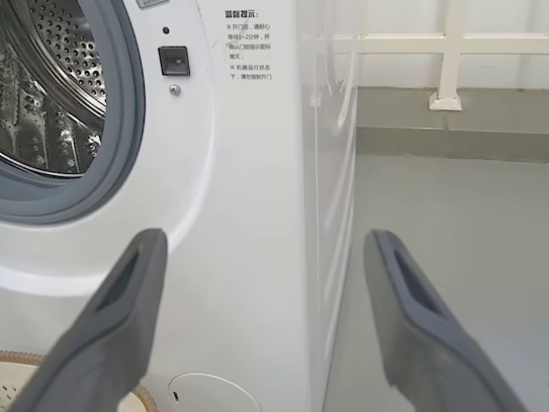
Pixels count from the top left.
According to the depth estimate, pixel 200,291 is 44.6 centimetres from the camera.
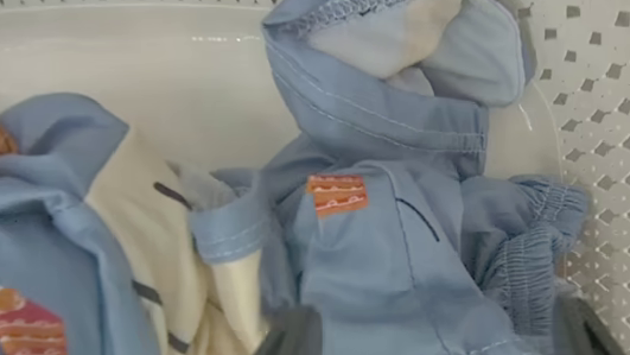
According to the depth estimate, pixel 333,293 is 14.9 centimetres from the camera.
